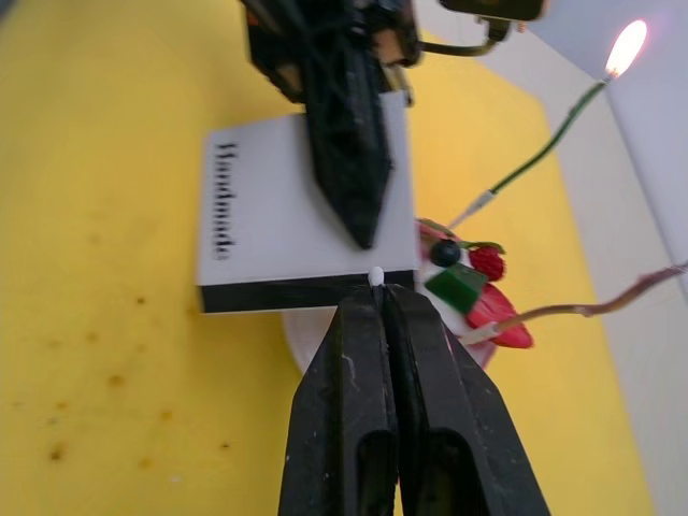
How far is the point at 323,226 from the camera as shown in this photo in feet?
0.520

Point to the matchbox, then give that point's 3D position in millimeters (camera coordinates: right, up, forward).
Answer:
(285, 219), at (-24, 13, 163)

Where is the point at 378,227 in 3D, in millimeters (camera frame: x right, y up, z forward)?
(11, 9, 153)

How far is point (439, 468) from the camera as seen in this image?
0.060 m

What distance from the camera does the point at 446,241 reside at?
209mm

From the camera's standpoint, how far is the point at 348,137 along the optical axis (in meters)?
0.148

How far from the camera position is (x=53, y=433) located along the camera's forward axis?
0.164 m

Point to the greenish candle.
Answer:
[544,152]

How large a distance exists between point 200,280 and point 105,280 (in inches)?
2.45

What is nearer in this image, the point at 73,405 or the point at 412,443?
the point at 412,443

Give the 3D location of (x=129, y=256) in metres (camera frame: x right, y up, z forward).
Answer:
(-0.107, -0.002, 0.205)

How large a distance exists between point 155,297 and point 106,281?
23 mm

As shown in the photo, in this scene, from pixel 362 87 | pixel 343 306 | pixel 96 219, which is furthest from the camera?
pixel 96 219

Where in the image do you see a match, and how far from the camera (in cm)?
(376, 276), 11.6 cm

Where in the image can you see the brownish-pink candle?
(602, 306)

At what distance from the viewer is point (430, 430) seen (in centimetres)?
5.9

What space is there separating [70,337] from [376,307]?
15.8cm

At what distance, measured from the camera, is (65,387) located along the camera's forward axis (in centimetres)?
17.2

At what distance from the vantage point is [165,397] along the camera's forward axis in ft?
0.626

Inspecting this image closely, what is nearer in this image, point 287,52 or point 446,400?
point 446,400
